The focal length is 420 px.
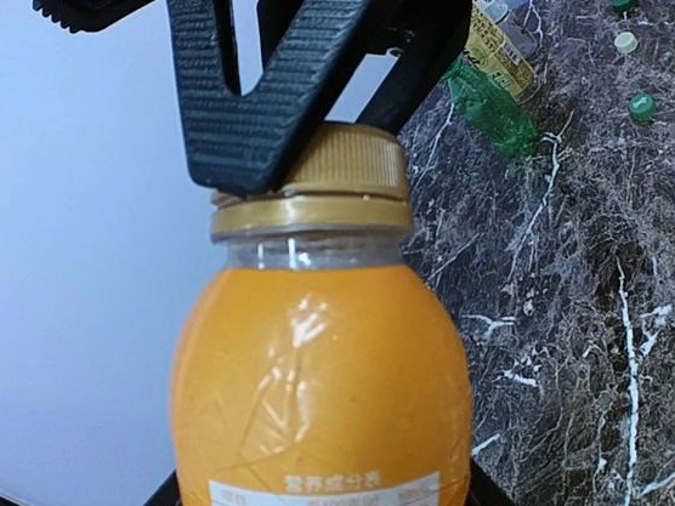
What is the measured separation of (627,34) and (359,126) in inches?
21.26

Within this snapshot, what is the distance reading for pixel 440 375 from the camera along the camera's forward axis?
65mm

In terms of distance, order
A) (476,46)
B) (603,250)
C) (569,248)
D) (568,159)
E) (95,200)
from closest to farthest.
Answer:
1. (603,250)
2. (569,248)
3. (568,159)
4. (476,46)
5. (95,200)

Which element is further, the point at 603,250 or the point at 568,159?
the point at 568,159

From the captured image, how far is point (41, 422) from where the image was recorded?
0.458 m

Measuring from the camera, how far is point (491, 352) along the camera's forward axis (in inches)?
14.95

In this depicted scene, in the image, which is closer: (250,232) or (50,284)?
(250,232)

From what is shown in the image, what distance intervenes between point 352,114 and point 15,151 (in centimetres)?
60.0

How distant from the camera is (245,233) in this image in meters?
0.067

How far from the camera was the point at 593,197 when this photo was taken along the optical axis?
0.362 metres

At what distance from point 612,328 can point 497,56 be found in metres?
0.367

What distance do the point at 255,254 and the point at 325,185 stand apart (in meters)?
0.016

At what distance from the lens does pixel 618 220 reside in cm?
32.6

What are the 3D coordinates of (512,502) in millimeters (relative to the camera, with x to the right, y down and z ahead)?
(36, 51, 70)

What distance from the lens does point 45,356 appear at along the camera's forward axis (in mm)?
474

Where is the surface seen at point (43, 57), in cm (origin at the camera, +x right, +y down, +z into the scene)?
(-45.6, -30.4, 48.4)

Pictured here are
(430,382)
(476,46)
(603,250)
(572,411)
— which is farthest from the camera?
(476,46)

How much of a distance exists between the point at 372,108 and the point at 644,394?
291 mm

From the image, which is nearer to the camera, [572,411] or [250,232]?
[250,232]

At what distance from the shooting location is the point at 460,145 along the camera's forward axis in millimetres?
602

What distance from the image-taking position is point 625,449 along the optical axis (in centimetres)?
22.7

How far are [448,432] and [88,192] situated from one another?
0.608m

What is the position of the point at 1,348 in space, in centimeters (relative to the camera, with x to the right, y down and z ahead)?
(-46.7, 13.8, 43.9)
